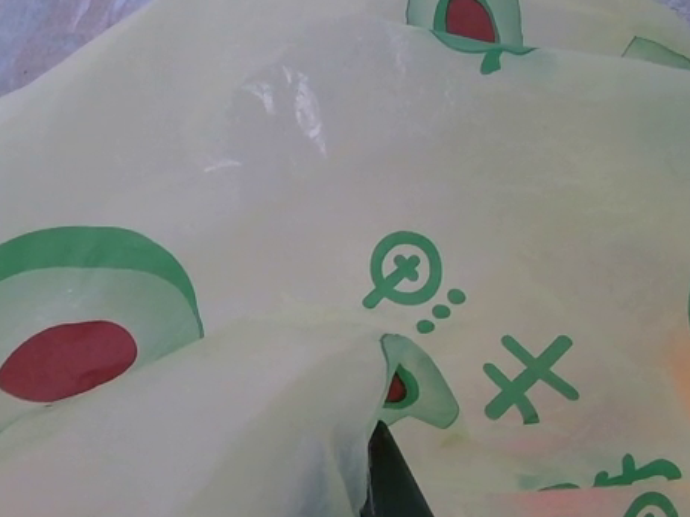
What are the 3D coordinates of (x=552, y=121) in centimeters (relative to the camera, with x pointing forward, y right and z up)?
(18.8, 6.8, 4.5)

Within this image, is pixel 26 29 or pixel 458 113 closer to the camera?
pixel 458 113

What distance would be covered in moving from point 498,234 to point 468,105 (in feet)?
0.145

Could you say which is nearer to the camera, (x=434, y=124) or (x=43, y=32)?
(x=434, y=124)

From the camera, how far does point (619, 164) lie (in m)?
0.185

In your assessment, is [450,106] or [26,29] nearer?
[450,106]

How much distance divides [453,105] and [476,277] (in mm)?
58

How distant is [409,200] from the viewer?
196mm

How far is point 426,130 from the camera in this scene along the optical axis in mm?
195

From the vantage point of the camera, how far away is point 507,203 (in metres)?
0.192

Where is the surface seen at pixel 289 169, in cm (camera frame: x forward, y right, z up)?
(19.9, -1.9, 3.1)

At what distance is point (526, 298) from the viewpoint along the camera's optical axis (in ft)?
0.620

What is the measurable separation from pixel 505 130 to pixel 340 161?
56 millimetres

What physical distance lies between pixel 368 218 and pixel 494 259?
4.4cm

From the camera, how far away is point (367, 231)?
19.7 cm

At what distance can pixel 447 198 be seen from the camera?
0.639ft

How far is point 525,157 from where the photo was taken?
0.625ft

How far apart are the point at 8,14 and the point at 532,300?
1.645 ft

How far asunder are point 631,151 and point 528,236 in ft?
0.138

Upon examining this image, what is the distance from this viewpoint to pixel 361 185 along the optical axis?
0.650 feet

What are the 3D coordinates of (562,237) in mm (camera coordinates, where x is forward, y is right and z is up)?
(188, 70, 7)
